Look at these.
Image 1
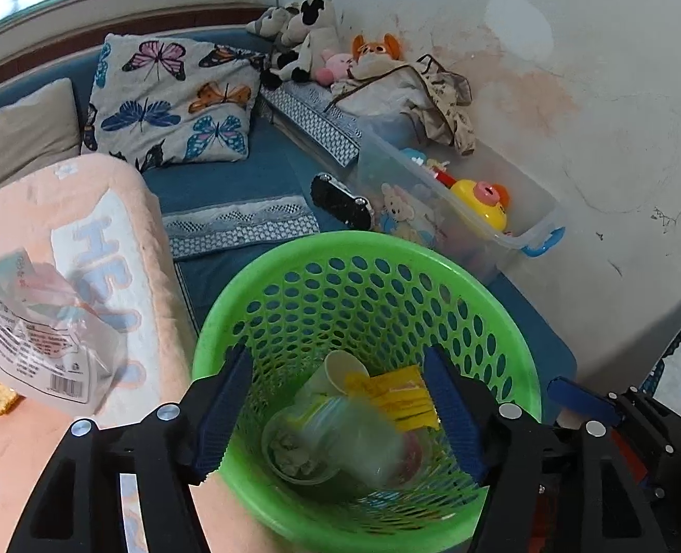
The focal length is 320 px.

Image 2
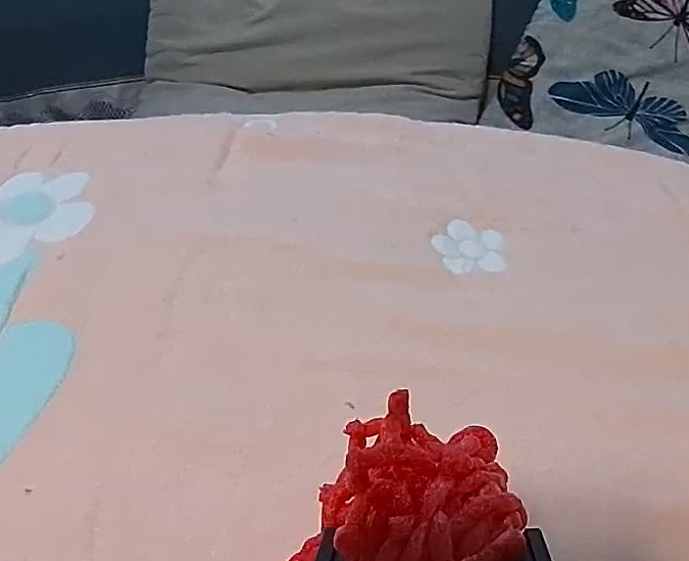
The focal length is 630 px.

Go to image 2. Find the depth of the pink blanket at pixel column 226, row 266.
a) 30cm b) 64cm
a) 30cm
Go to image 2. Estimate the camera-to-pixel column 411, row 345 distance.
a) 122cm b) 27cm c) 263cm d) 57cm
b) 27cm
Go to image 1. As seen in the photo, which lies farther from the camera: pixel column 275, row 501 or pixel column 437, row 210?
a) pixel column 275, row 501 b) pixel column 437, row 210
b) pixel column 437, row 210
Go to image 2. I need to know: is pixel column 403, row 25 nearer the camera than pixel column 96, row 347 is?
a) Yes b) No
b) No
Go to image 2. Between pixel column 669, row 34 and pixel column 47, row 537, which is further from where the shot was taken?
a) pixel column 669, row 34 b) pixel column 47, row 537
a) pixel column 669, row 34
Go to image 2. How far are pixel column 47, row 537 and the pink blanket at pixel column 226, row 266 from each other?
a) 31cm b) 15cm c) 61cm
b) 15cm
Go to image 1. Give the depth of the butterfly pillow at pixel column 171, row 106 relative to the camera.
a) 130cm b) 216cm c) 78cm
c) 78cm
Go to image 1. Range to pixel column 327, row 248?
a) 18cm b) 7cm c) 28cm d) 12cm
c) 28cm
